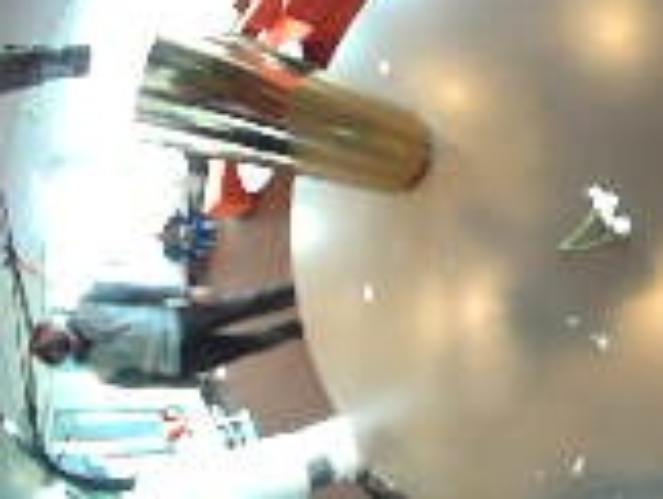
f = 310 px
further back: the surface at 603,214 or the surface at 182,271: The surface at 182,271.
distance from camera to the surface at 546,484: 19.4 cm.
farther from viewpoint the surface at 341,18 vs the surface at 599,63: The surface at 341,18.
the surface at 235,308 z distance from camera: 170.3 cm.
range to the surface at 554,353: 19.7 cm.
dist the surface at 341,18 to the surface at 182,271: 495.7 cm.
